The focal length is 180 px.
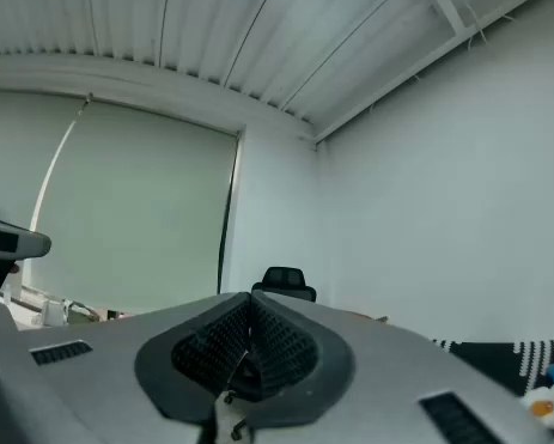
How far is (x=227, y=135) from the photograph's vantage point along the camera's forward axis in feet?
6.740

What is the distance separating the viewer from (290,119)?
88.18 inches

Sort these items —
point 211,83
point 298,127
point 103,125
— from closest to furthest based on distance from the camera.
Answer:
point 103,125
point 211,83
point 298,127

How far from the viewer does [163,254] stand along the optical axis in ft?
5.063

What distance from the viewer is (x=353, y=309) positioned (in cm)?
182.5

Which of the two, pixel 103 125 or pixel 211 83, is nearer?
pixel 103 125

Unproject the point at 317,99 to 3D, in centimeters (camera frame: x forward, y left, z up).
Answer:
(199.6, -56.0, 152.4)

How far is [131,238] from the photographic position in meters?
1.383

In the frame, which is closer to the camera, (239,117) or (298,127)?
(239,117)

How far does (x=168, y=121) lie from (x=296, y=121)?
1676 mm

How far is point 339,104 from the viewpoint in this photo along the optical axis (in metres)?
2.026

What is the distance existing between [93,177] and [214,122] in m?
1.485

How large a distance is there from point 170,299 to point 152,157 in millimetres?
1478

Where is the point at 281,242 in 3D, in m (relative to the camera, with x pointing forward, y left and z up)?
(1.949, -0.053, -0.218)

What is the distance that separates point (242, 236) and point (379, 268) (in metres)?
1.372

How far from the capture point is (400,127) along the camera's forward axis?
5.244ft

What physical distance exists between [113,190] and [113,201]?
11.0 centimetres

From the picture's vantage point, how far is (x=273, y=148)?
6.916 feet

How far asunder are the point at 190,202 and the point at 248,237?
2.327 feet

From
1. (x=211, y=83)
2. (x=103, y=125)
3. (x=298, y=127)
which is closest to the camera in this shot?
(x=103, y=125)

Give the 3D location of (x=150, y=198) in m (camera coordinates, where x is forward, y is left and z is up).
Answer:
(1.513, 1.248, 0.215)

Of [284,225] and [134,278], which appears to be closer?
[134,278]

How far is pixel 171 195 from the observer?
1634mm
